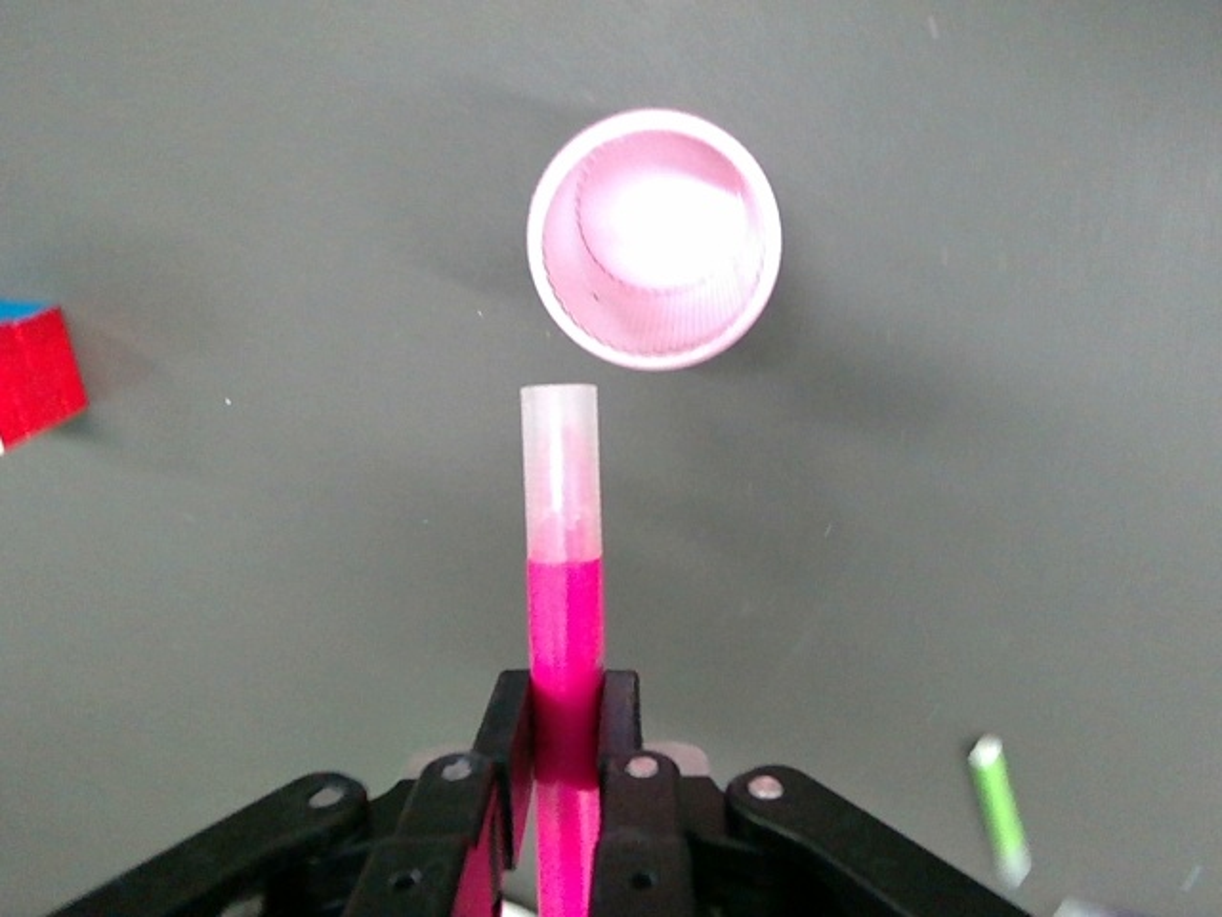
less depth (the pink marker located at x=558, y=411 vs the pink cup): the pink marker
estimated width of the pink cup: 8.9 cm
